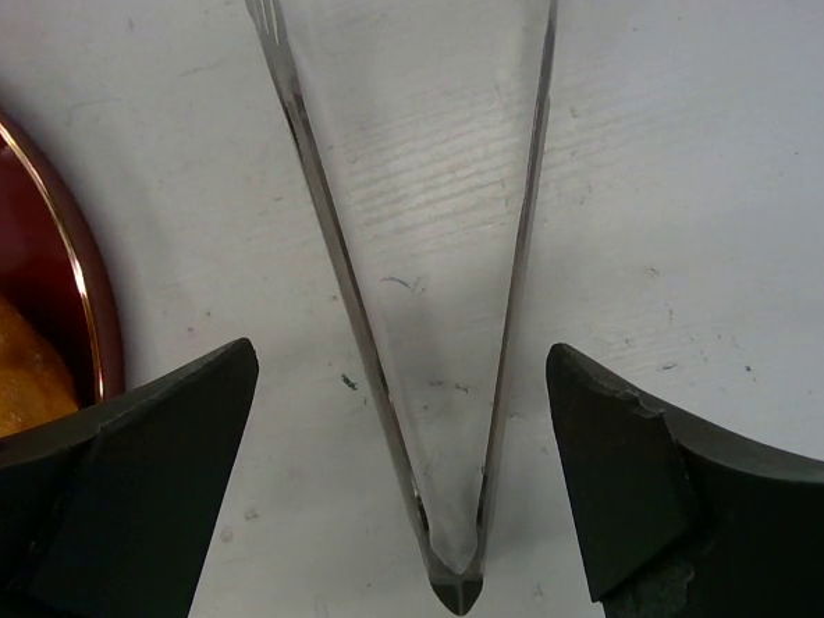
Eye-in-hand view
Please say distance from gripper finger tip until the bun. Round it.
Approx. 13 cm
